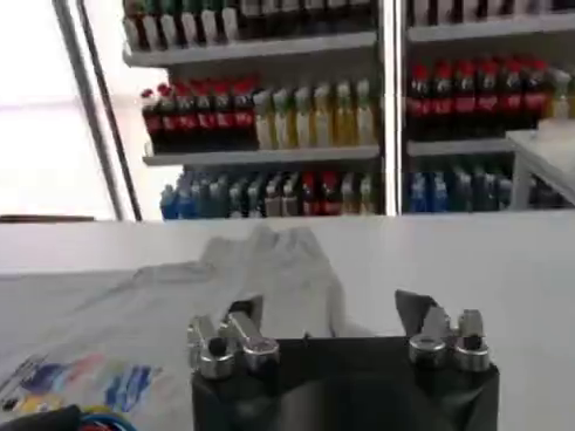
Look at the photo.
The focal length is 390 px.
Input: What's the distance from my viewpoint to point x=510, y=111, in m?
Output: 1.19 m
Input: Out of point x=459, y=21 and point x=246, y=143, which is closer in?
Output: point x=459, y=21
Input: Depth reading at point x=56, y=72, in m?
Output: 2.22 m
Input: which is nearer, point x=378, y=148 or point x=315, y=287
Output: point x=315, y=287
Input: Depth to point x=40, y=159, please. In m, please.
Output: 2.46 m
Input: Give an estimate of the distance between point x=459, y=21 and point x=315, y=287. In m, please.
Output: 1.12 m
